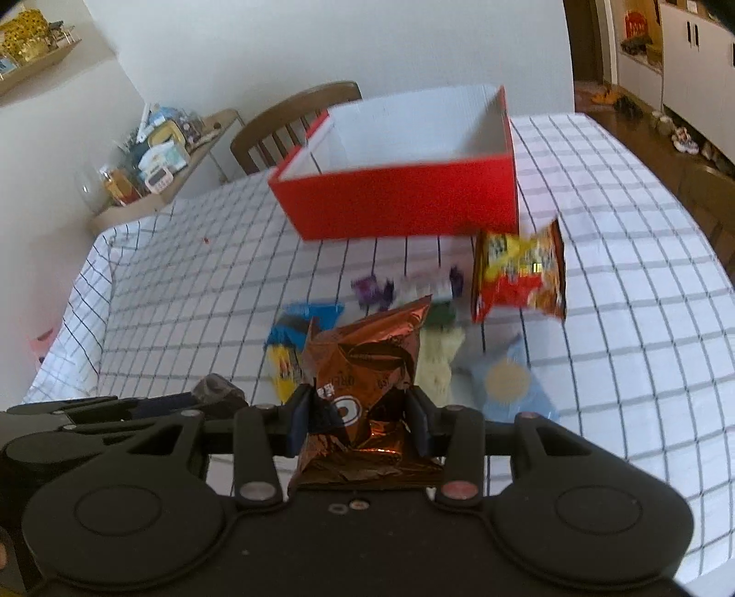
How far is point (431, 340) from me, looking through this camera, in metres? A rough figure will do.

0.26 metres or so.

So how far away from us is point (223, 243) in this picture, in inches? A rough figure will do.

21 inches, roughly.

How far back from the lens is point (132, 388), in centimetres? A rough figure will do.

It's 41 centimetres away.

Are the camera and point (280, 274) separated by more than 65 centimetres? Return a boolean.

false

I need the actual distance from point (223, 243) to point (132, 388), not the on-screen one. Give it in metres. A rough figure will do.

I'd say 0.28 metres.

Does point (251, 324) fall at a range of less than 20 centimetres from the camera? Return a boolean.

false

